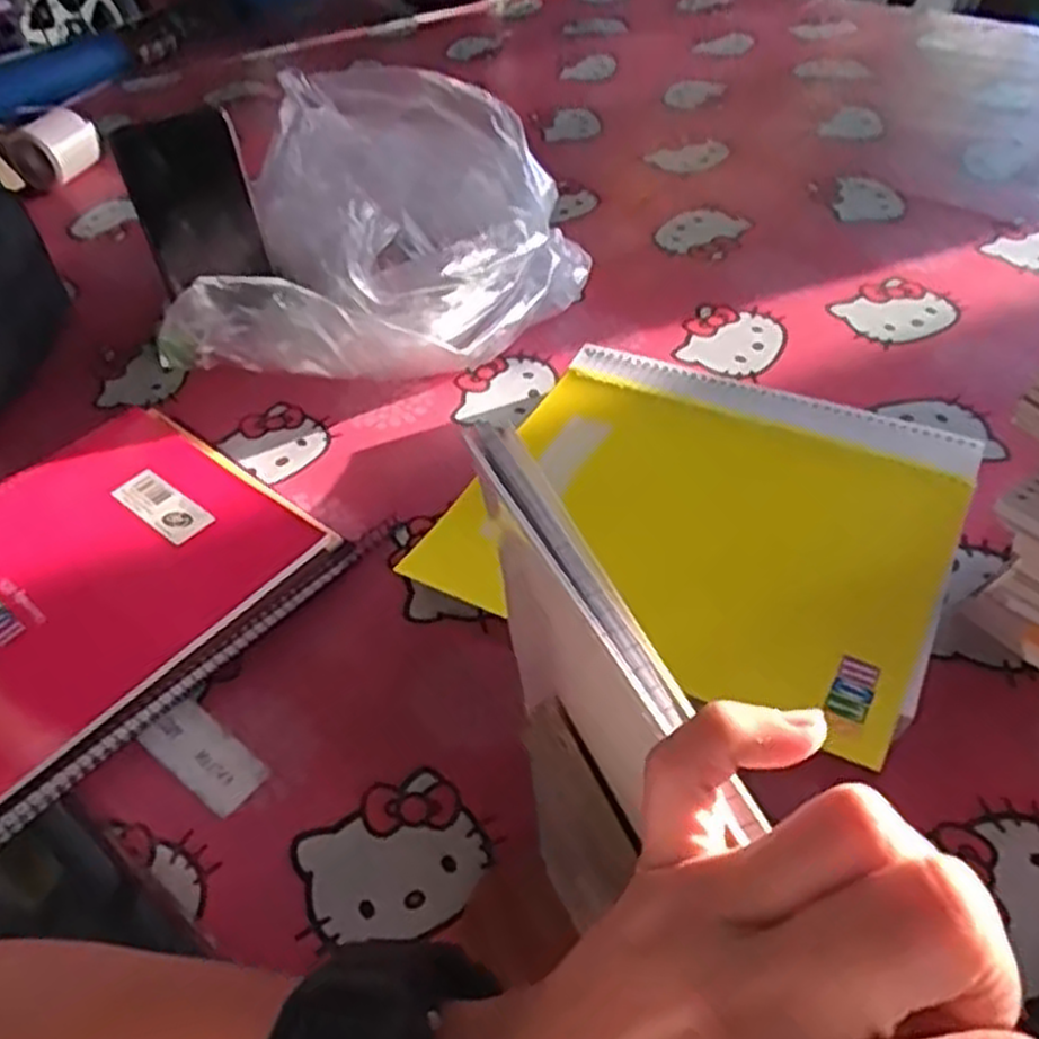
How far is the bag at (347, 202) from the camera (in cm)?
71.2
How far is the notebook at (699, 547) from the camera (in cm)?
49.2
